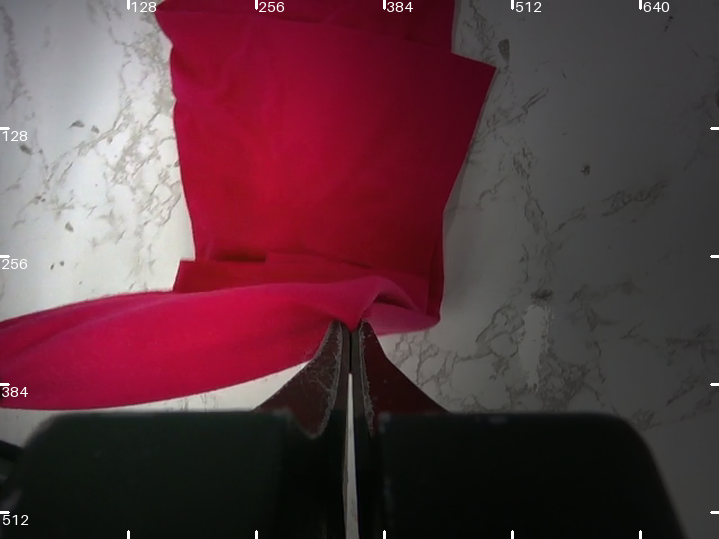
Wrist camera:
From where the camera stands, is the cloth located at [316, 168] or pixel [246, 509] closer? pixel [246, 509]
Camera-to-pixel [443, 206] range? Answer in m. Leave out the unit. 0.295
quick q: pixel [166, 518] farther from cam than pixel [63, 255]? No.
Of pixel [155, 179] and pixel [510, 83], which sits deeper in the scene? pixel [155, 179]
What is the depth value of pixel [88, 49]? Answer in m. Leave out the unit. 0.379
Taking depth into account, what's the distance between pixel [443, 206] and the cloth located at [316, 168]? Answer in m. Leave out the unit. 0.093
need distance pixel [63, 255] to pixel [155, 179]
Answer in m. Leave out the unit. 0.120
